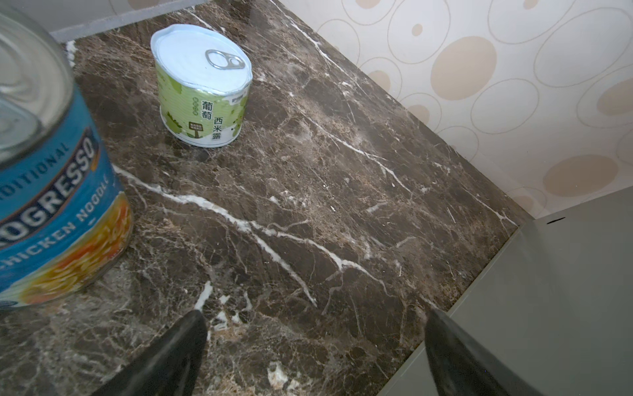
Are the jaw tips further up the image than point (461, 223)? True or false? false
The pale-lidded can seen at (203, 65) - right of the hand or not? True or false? false
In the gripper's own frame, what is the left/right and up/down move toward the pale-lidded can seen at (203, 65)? 0.087 meters to the left; 0.097 meters up
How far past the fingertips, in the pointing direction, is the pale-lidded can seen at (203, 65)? 0.145 meters
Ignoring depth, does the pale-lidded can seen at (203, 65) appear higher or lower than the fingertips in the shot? higher
